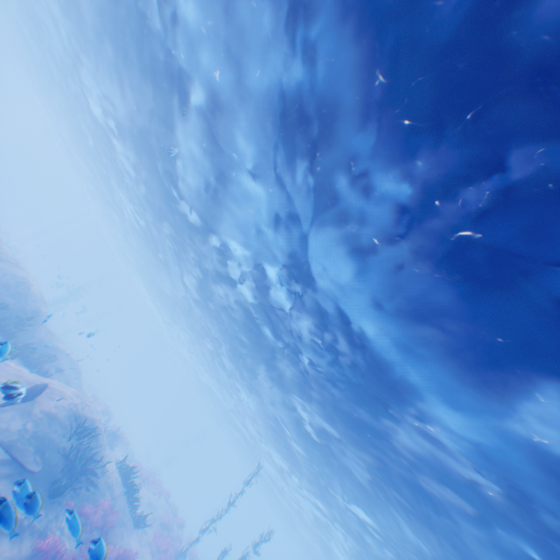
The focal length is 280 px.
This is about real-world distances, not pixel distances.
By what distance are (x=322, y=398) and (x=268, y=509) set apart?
2393 inches

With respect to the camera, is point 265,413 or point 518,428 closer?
point 518,428

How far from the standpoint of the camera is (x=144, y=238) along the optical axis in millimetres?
32531

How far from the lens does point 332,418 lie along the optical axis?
15.5m

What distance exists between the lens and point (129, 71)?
15.6 m

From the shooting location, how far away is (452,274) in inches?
268

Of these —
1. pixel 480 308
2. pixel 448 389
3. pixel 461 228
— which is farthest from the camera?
pixel 448 389

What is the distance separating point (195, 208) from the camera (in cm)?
1716

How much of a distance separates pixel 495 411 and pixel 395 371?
2951mm

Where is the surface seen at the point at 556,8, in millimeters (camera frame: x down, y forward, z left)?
(-3860, 3979, -3923)

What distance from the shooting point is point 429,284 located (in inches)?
292

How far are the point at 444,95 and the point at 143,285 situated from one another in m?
54.6

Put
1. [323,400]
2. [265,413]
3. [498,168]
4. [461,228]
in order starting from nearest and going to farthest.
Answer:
[498,168], [461,228], [323,400], [265,413]

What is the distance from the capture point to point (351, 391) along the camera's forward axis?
1277cm

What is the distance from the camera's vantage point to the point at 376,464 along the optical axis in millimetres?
13977

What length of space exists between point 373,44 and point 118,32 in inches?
617

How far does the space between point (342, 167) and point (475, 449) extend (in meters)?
9.48

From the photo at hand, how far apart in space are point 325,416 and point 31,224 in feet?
316

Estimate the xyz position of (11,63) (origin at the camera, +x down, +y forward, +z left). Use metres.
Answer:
(-42.85, 55.41, 53.07)

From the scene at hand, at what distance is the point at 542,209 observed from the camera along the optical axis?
16.5ft

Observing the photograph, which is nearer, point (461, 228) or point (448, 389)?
point (461, 228)

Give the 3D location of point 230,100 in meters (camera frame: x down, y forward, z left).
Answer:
(-6.55, 10.20, 1.80)

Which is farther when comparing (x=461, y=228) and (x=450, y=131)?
(x=461, y=228)
